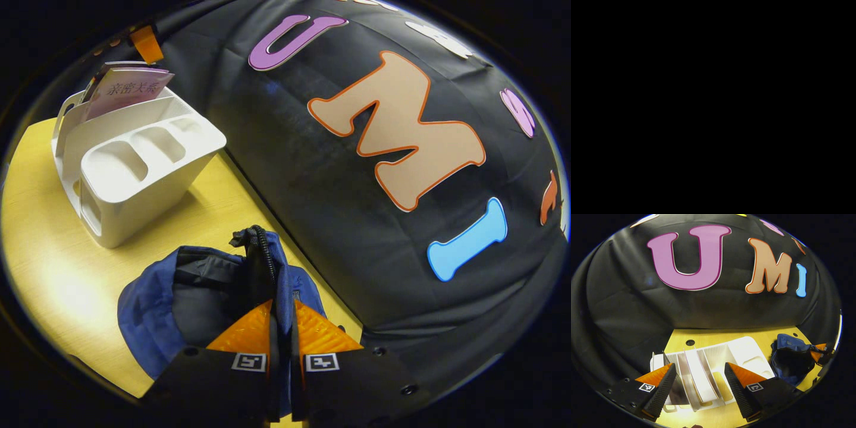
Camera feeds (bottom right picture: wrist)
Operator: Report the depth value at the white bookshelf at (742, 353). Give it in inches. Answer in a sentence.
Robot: From the lens, the white bookshelf at (742, 353) is about 10.3 in away.
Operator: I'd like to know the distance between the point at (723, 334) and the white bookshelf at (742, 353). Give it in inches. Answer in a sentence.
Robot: The distance of the point at (723, 334) from the white bookshelf at (742, 353) is about 12.0 in.
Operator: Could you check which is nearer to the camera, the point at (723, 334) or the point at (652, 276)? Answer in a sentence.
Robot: In this photo, of the point at (723, 334) and the point at (652, 276), the one closer to the camera is the point at (652, 276).
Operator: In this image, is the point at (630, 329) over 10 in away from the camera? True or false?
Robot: true
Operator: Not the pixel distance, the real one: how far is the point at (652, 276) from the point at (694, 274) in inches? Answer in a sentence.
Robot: The vector from the point at (652, 276) to the point at (694, 274) has a length of 7.1 in.
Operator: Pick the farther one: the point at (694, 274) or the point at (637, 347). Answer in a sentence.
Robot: Comparing how far the point at (694, 274) and the point at (637, 347) are from the camera, the farther is the point at (637, 347).
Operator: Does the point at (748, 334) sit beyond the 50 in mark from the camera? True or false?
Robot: false
